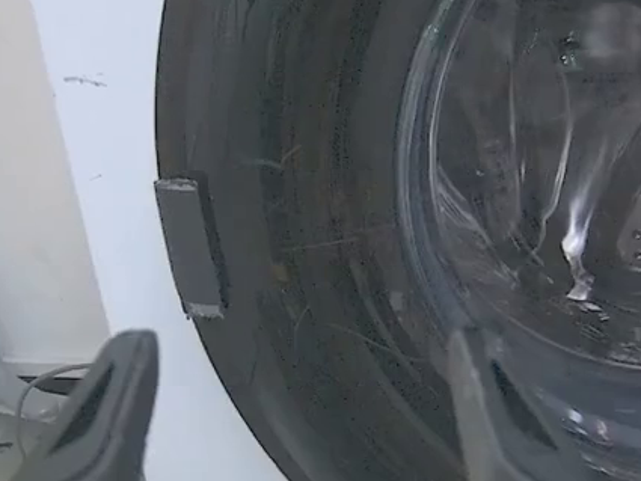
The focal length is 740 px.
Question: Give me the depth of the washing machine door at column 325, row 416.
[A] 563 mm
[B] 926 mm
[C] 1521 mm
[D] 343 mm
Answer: D

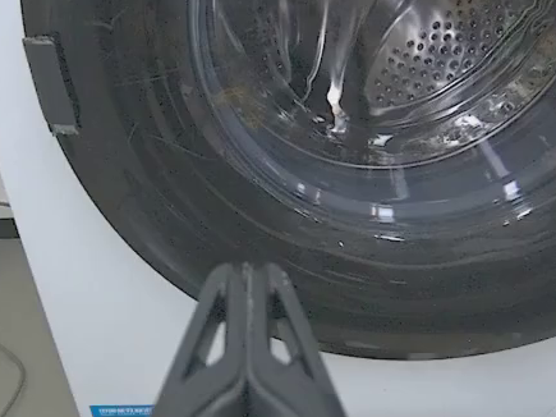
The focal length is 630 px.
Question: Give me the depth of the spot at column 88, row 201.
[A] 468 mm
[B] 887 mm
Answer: A

